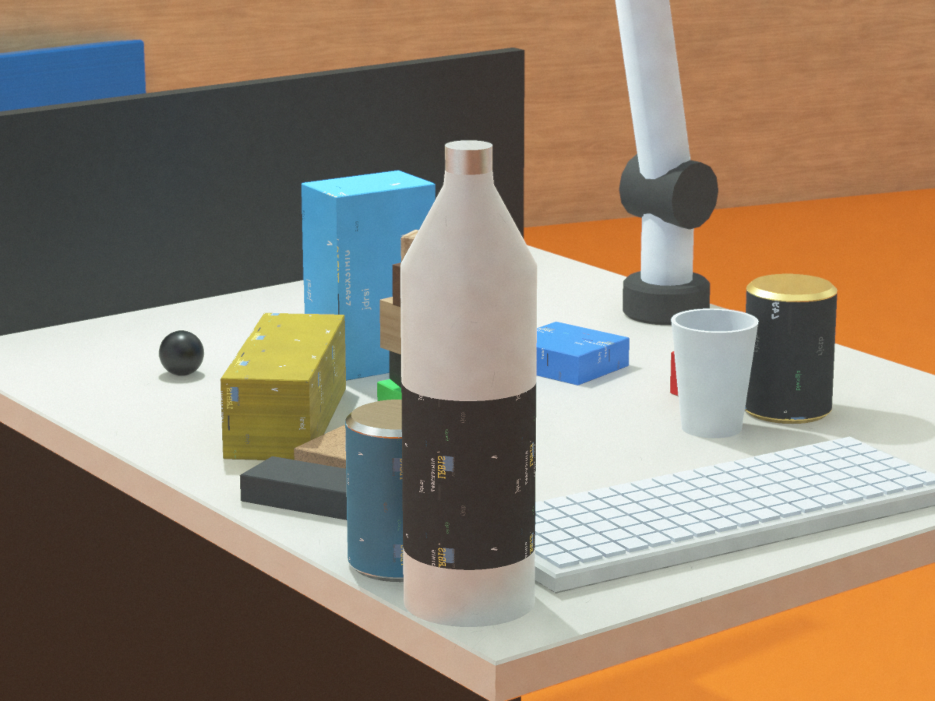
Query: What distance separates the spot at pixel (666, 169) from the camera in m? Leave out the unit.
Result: 2.20
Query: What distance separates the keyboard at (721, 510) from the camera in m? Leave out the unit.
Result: 1.71
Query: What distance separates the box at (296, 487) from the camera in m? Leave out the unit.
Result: 1.75
